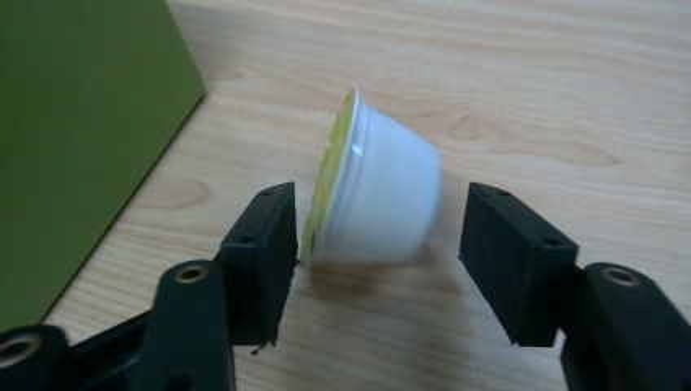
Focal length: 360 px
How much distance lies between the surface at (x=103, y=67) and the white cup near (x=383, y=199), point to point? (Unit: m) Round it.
0.10
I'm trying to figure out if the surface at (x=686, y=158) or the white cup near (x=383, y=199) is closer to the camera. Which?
white cup near (x=383, y=199)
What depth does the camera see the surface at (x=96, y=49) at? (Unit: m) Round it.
0.11
